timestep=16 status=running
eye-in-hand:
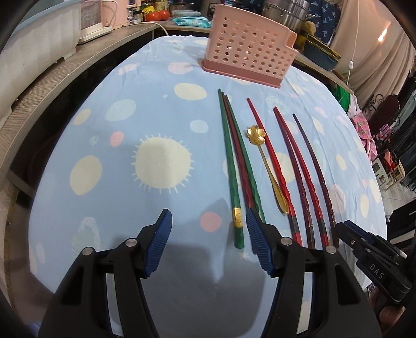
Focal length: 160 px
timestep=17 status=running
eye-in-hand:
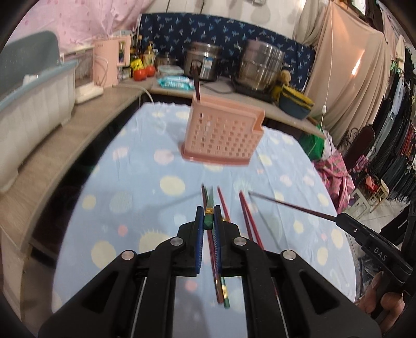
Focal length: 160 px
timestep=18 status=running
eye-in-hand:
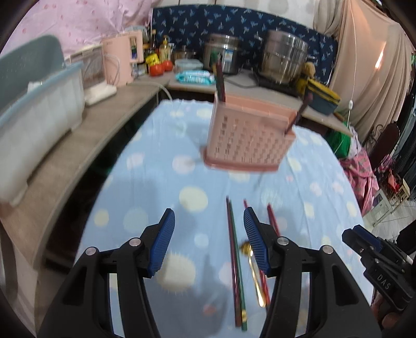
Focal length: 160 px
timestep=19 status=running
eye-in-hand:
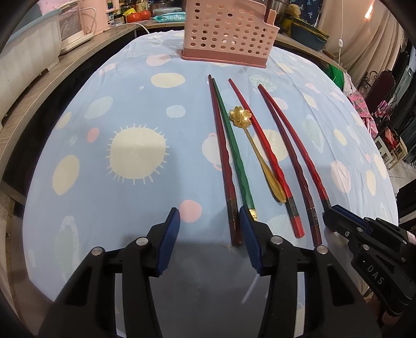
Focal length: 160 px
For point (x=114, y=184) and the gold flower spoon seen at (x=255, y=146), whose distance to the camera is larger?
gold flower spoon seen at (x=255, y=146)
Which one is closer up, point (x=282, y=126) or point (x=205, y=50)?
point (x=282, y=126)
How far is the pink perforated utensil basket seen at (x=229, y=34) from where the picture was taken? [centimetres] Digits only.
21.2
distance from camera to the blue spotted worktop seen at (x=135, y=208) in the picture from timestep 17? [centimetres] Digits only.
26.1
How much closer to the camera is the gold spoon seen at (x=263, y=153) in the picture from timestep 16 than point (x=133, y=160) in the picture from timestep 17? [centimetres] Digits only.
14.3
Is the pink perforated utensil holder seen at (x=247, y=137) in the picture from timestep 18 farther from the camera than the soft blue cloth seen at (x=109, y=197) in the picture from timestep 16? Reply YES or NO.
YES.
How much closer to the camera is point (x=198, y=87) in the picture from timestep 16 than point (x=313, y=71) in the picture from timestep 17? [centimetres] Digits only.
64.9
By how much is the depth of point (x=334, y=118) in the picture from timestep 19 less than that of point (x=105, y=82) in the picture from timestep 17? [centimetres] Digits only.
29.7
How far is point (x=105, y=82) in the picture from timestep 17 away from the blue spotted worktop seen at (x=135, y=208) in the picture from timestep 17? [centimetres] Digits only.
61.6
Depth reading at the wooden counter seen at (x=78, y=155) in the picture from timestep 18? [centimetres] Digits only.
26.2
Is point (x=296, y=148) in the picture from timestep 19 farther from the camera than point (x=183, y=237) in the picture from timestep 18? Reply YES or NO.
NO.
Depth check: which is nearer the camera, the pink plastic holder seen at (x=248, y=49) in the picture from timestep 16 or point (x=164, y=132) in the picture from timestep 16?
point (x=164, y=132) in the picture from timestep 16
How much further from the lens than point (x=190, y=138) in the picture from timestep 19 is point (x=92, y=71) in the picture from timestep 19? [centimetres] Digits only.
9.9
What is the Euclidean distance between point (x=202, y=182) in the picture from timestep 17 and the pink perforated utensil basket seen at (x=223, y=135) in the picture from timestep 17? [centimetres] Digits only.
11.2
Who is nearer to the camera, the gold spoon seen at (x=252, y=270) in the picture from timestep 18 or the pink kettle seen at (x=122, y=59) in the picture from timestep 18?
gold spoon
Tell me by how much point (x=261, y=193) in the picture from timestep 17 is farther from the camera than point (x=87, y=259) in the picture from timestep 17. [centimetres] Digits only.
19.5
